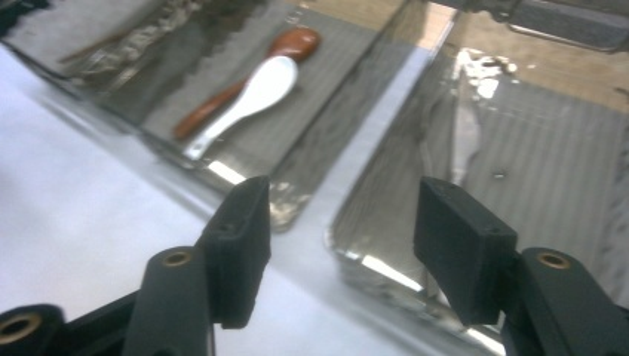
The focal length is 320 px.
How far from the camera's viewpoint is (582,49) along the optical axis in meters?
0.275

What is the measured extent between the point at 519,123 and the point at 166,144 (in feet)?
0.900

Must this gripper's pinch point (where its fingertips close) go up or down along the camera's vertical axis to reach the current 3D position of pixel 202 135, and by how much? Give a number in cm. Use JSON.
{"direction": "up", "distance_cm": 4.3}

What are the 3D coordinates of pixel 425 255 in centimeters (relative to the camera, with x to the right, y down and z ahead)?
(3.2, 2.3, 9.4)

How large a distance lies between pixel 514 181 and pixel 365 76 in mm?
139

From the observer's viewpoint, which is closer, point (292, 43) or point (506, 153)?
point (506, 153)

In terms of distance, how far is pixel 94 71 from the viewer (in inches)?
10.19

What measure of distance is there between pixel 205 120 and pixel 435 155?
0.207 m

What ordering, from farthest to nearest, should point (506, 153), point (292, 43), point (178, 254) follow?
point (292, 43) > point (506, 153) > point (178, 254)

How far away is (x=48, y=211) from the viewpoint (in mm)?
283

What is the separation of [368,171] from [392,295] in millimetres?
71

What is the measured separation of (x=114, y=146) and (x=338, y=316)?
0.854 ft

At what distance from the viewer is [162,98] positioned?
329 mm

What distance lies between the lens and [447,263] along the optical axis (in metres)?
0.083

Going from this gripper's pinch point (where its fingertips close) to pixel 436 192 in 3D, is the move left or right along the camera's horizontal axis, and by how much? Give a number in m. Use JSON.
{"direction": "right", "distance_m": 0.025}

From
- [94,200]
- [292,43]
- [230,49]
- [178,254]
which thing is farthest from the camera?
[230,49]

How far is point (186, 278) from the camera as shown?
6.2 cm

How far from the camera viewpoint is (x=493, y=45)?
0.304 metres

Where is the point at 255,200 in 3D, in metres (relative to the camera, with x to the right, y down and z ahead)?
(-0.015, 0.006, 0.085)

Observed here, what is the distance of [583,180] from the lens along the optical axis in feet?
0.786

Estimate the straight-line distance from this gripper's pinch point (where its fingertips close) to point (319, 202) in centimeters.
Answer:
14.5

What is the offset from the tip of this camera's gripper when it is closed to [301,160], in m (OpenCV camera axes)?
(-0.017, -0.018, 0.097)

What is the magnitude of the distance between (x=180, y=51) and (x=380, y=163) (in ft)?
0.775

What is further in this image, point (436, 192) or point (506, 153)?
point (506, 153)

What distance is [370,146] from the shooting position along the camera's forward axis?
0.275m

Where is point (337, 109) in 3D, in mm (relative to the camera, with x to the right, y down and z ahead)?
(16, -47, 221)

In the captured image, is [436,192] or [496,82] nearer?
[436,192]
